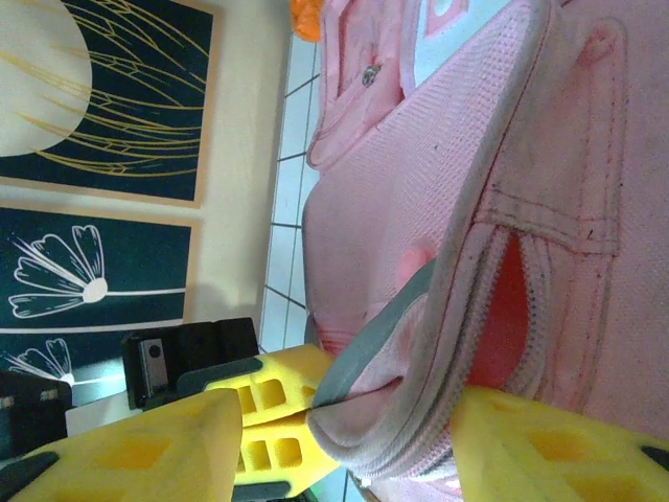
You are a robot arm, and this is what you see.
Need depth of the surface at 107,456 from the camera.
Approximately 67mm.

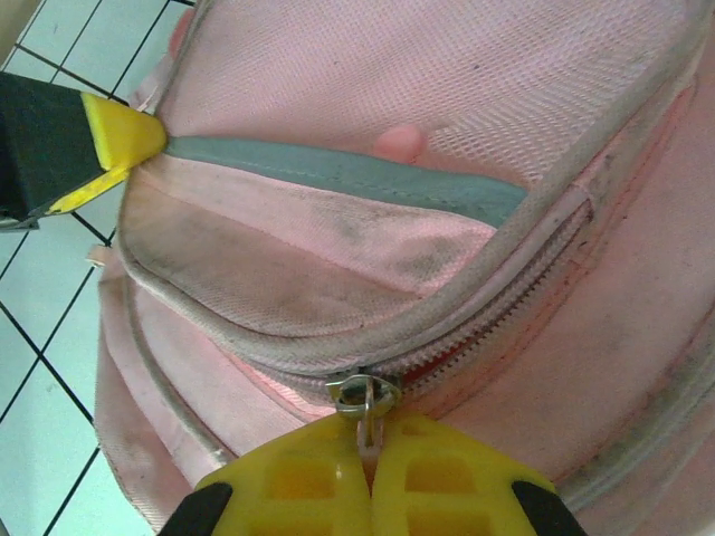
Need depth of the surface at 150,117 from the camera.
Approximately 216mm.

